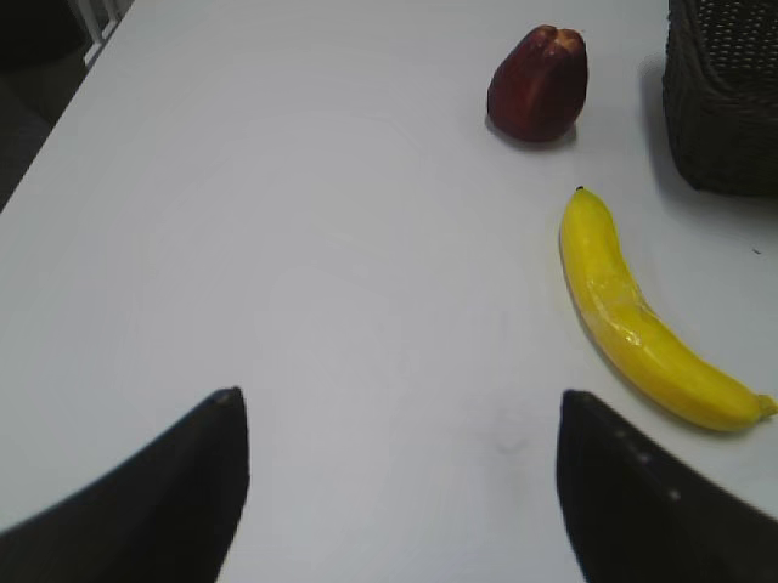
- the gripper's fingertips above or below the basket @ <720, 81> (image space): below
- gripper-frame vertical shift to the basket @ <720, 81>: 5.2 centimeters up
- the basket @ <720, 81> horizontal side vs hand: right
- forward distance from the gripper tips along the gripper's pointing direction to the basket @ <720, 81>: 32.4 centimeters
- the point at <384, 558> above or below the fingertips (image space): below
